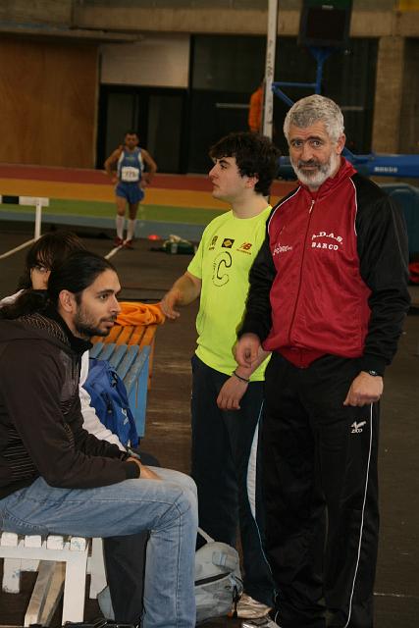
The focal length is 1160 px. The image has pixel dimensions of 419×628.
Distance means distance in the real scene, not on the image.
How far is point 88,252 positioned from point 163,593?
1.17m

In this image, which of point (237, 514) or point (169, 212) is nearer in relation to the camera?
point (237, 514)

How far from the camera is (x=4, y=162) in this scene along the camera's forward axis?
35.8m

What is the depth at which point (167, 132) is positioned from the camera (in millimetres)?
36031

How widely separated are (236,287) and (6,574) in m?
1.55

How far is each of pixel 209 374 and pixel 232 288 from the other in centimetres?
36

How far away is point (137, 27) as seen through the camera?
34406 millimetres

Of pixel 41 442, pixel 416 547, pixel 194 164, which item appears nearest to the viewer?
pixel 41 442

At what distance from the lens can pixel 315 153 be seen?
13.2 ft

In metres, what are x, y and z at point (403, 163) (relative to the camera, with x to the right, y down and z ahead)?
(2.69, -2.09, 16.12)

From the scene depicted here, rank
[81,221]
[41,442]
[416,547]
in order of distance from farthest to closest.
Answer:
[81,221] > [416,547] > [41,442]

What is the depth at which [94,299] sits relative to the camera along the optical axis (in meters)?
3.85

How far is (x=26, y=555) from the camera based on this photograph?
3762 mm

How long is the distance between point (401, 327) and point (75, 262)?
1.14 meters

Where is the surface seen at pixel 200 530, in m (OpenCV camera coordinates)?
(-0.04, 0.89, 4.79)

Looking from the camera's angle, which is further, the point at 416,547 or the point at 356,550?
the point at 416,547

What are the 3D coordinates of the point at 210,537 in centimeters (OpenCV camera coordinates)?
(0, 93, 486)

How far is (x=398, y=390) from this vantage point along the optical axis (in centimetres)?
938

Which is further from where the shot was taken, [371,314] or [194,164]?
[194,164]

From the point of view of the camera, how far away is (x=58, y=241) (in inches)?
189

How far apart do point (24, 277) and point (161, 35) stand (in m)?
31.4

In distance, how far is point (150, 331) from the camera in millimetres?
7711

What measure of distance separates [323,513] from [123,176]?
53.1ft
